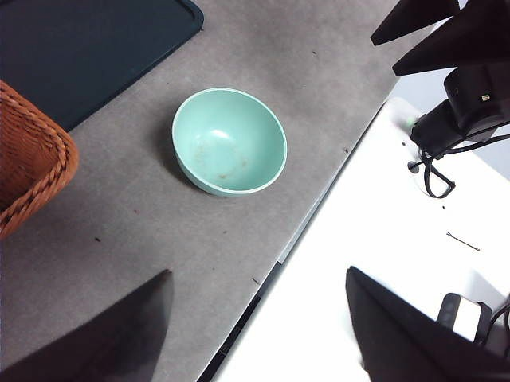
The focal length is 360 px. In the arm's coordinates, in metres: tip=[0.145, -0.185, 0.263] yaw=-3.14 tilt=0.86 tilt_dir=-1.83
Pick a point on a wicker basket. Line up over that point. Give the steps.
Wicker basket: pixel (37, 151)
Where the gripper would land: (187, 337)
Gap right in the picture ≈ -0.144 m
Gap up in the picture ≈ 0.141 m
Picture right, in the arm's axes = (cos(yaw), sin(yaw)) = (cos(-3.14), sin(-3.14)) = (-1.000, -0.002)
Picture up, in the arm's axes = (-sin(yaw), cos(yaw)) = (0.002, -1.000)
Move = gap right * picture right + gap up * picture up = -0.144 * (-1.000, -0.002) + 0.141 * (0.002, -1.000) = (0.144, -0.141) m
Goal = tip + move = (0.145, -0.185) + (0.144, -0.141) = (0.289, -0.326) m
Length of the move = sqrt(0.144^2 + (-0.141)^2) = 0.202 m
Lined up to begin with (within 0.02 m)? 0.202 >= 0.02, so no
